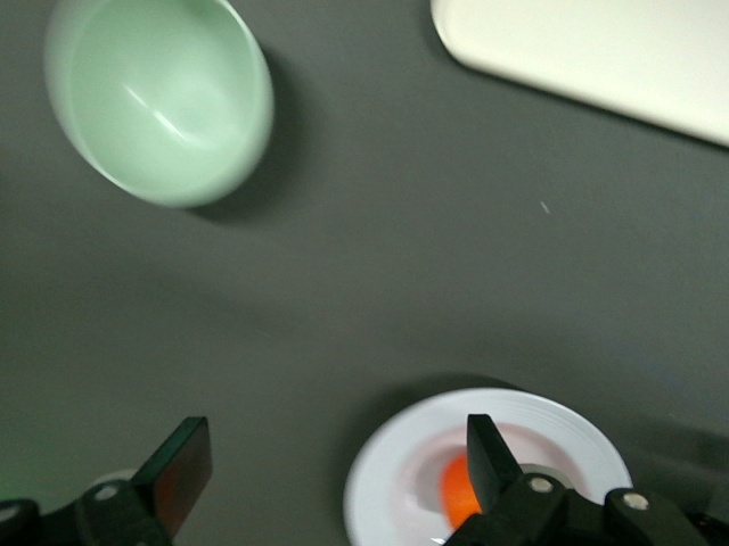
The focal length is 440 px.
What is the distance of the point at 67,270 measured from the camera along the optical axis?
363 mm

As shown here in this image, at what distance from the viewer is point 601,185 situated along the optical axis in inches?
12.40

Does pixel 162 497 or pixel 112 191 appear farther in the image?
pixel 112 191

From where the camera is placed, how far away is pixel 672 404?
1.140 ft

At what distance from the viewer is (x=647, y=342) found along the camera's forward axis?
338 mm

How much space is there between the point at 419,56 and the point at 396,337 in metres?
0.208

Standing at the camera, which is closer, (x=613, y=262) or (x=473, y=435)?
(x=473, y=435)

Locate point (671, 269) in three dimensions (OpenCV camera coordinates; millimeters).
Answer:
(225, -7, 324)

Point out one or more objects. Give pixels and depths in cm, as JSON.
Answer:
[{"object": "plate", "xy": [392, 488], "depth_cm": 35.8}, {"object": "orange", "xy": [456, 490], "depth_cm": 32.3}]

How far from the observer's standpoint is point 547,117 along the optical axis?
1.011 feet

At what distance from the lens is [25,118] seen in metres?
0.338

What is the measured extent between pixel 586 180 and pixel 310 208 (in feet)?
0.662

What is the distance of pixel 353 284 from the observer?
0.346 m

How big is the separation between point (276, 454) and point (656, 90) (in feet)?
1.324

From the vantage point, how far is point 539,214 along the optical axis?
32.3cm

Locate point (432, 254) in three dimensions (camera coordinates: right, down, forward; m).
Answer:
(0.049, -0.018, 0.336)

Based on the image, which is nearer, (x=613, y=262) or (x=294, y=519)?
(x=613, y=262)

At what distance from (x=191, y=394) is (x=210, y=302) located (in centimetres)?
8.7
